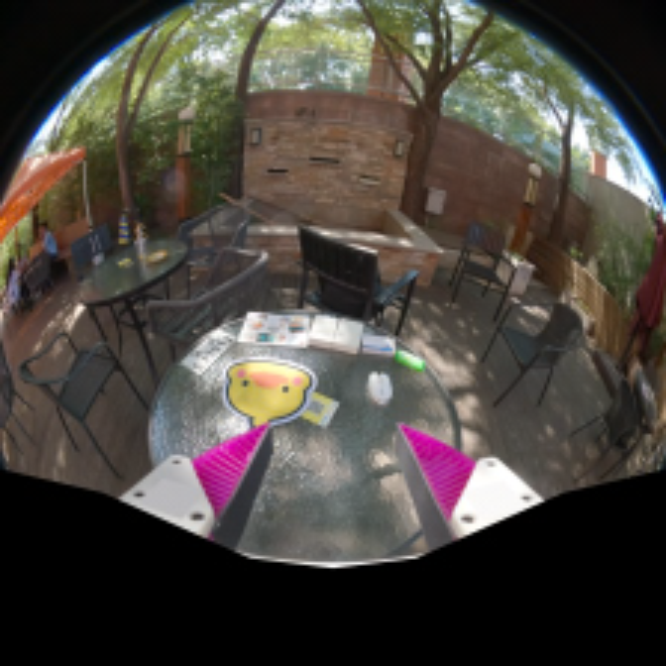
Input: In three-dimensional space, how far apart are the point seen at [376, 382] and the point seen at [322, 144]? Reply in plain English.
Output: Straight-line distance, the point seen at [376, 382] to the point seen at [322, 144]: 3.96 m.
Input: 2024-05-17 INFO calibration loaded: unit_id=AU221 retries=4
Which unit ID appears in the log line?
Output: The unit ID is AU221.
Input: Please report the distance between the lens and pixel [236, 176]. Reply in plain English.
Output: Pixel [236, 176] has a depth from the camera of 3.32 m.
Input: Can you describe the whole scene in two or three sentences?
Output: A glass-topped table stands on a patio, holding a yellow cartoon-face item, some papers or booklets, a bright green object and a small white object. Dark chairs and another table are arranged around it, with a stone structure and a reddish wall behind. Trees cast dappled shade, and two gripper fingers with magenta pads reach in from the bottom.
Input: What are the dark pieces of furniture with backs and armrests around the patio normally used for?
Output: They are chairs, which are used for sitting on.
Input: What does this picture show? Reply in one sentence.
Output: It shows a shaded outdoor patio seen through a fisheye lens, with a gripper's magenta-padded fingers reaching over a glass table that has several small items on it.
